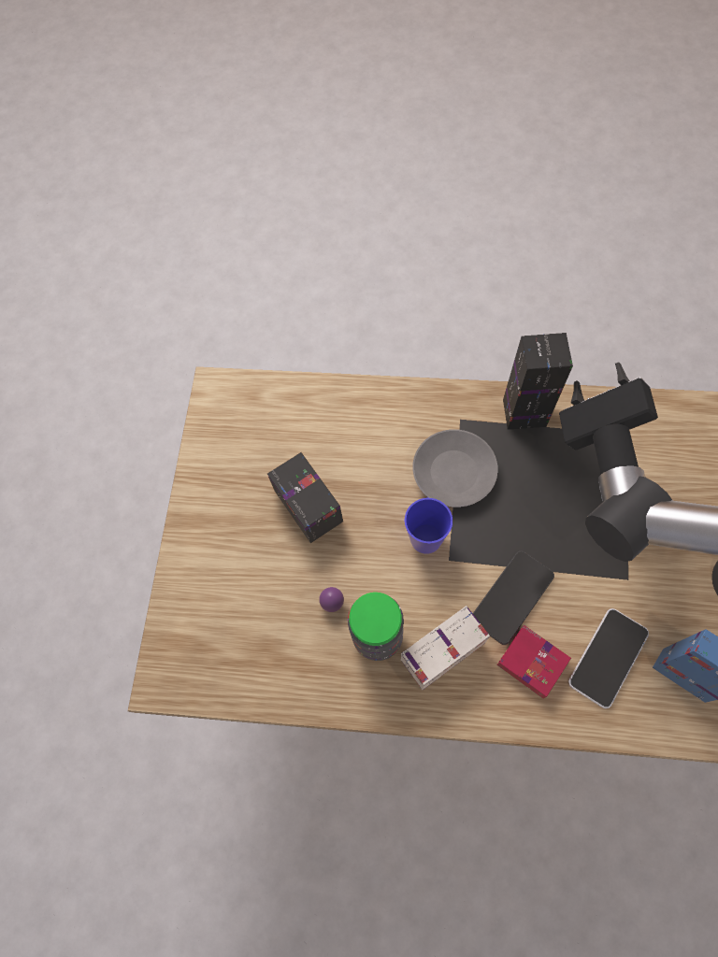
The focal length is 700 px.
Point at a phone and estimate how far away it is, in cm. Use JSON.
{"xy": [609, 658], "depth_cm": 116.1}
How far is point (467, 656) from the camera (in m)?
1.181
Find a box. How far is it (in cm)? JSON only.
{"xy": [537, 379], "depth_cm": 117.0}
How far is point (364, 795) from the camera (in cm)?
187.5
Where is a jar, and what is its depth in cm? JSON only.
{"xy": [376, 625], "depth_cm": 105.9}
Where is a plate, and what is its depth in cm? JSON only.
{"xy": [455, 467], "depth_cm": 131.0}
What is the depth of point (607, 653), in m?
1.164
